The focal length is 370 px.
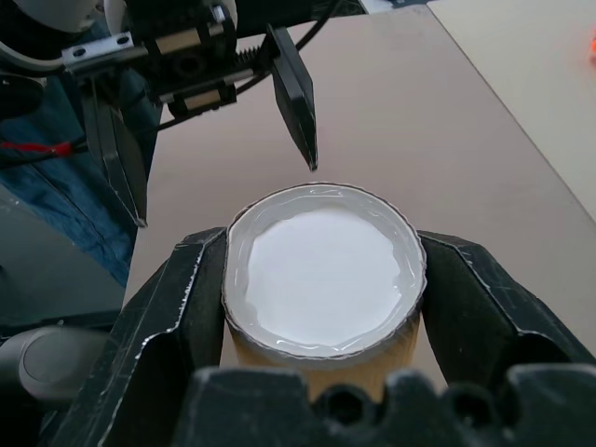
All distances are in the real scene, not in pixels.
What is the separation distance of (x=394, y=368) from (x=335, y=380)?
15mm

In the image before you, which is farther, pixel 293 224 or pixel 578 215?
pixel 578 215

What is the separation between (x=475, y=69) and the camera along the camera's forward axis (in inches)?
17.71

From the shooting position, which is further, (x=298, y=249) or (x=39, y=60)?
(x=39, y=60)

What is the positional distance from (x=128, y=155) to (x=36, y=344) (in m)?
0.313

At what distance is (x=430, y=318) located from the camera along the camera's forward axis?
0.093 metres

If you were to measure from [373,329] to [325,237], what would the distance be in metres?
0.030

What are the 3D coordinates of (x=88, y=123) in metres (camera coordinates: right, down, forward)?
(-0.082, -0.039, 0.147)

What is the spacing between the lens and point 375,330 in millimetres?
81

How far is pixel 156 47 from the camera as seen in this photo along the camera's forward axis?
0.157 metres

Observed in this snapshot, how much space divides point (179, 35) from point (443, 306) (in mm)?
146

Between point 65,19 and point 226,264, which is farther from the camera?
point 65,19

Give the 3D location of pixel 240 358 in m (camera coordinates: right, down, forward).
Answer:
(-0.014, 0.035, 0.095)

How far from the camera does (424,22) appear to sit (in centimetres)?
52.8

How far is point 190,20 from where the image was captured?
0.153m

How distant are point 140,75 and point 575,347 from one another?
0.182 meters

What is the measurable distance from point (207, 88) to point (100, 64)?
4.9 cm

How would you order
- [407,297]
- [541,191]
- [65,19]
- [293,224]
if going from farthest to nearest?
[541,191] → [65,19] → [293,224] → [407,297]

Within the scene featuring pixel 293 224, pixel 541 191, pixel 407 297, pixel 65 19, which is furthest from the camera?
pixel 541 191

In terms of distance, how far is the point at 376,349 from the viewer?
7.9 cm

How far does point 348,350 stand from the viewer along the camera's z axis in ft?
0.257

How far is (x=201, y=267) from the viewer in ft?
0.257

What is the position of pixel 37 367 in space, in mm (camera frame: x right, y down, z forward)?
(-243, 139, 347)
